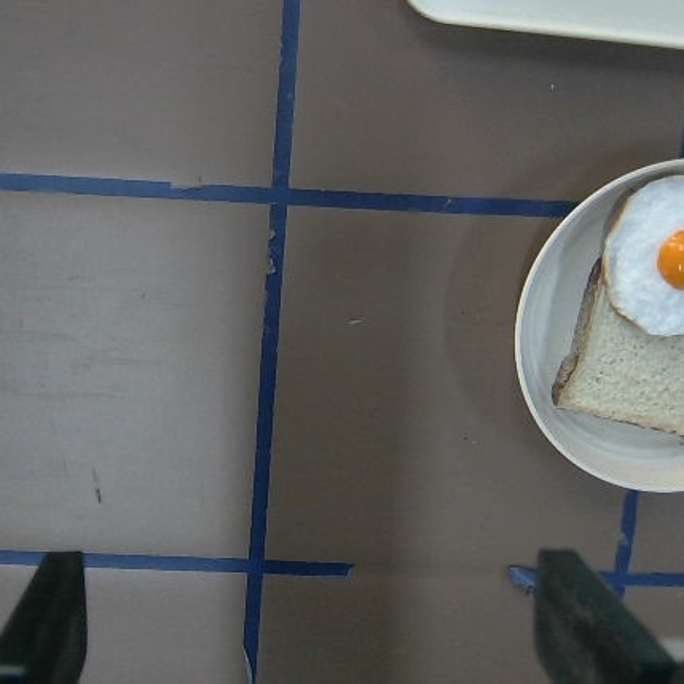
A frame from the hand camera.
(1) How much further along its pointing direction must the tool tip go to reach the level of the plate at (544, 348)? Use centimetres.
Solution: Something like 28.8 cm.
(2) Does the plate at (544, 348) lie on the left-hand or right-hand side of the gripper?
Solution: right
